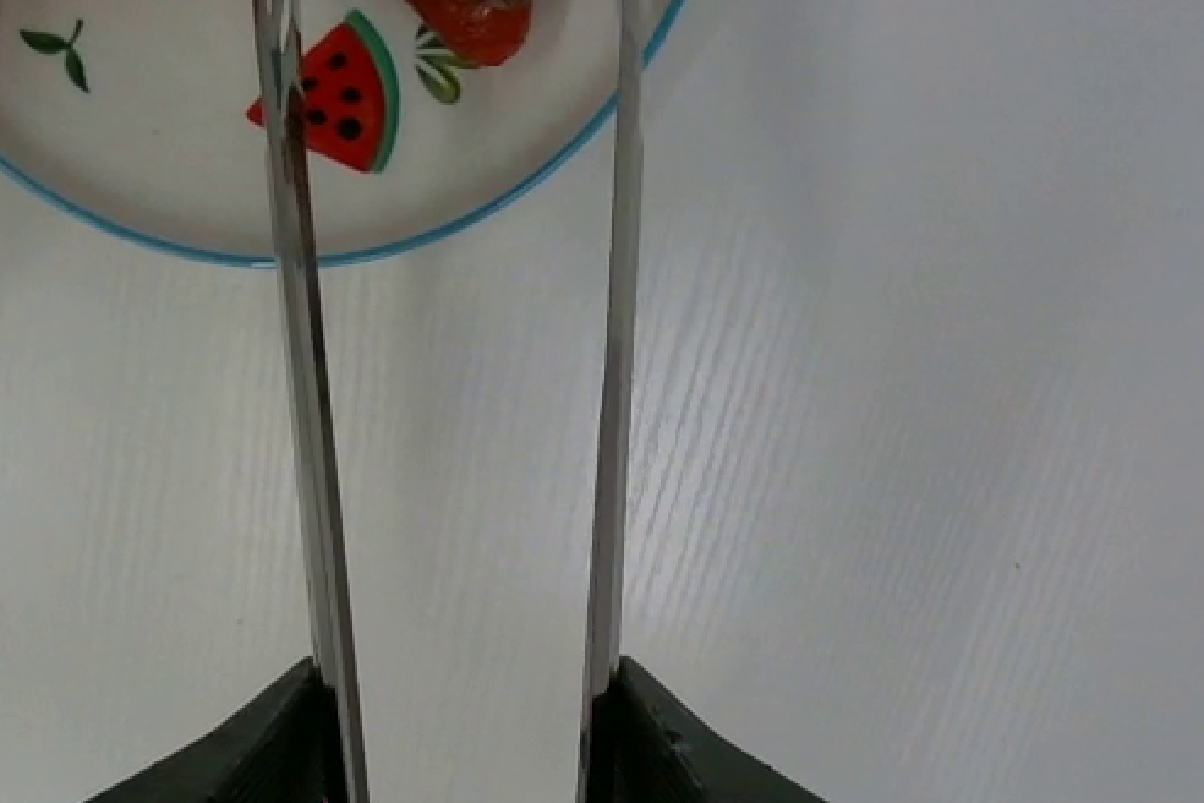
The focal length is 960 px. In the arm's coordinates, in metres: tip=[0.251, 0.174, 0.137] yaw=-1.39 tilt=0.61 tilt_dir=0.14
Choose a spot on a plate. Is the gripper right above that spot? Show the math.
Plate: pixel (99, 77)
Spot straight below the gripper: (454, 501)
Error right in the image ≈ -0.084 m
Error up in the image ≈ 0.106 m
Image right, in the arm's axes = (cos(yaw), sin(yaw)) = (cos(-1.39), sin(-1.39)) = (0.180, -0.984)
Image up, in the arm's axes = (-sin(yaw), cos(yaw)) = (0.984, 0.180)
Move = error right × image right + error up × image up = -0.084 × (0.180, -0.984) + 0.106 × (0.984, 0.180) = (0.089, 0.102) m
Goal = tip + move = (0.251, 0.174) + (0.089, 0.102) = (0.340, 0.276) m
Distance to move = √(0.089² + 0.102²) = 0.135 m
Lined up (within 0.02 m)? 0.135 ≥ 0.02, so no
